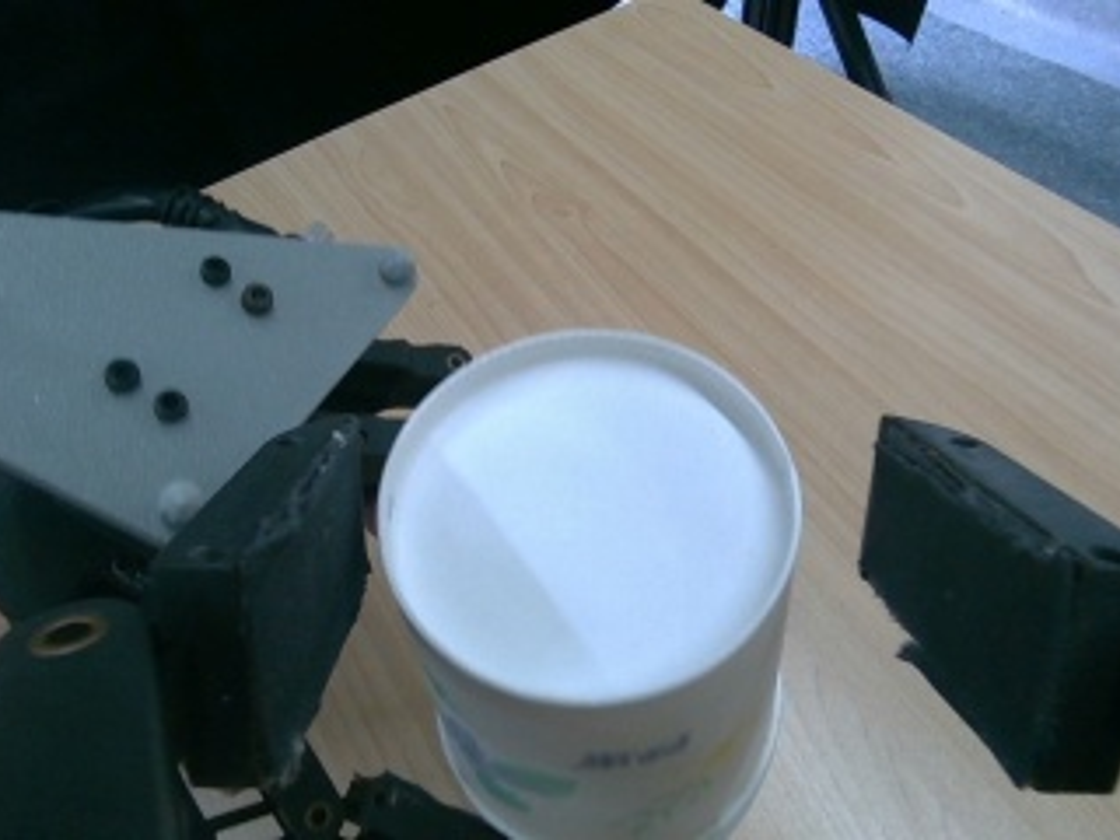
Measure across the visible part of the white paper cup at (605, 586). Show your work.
Real size ≈ 5.1 cm
Opposite edges: (393, 586), (785, 586)
Size in the image = 785 − 393 = 392 px
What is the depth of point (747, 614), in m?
0.100
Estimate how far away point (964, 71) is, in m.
1.439
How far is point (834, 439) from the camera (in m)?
0.312
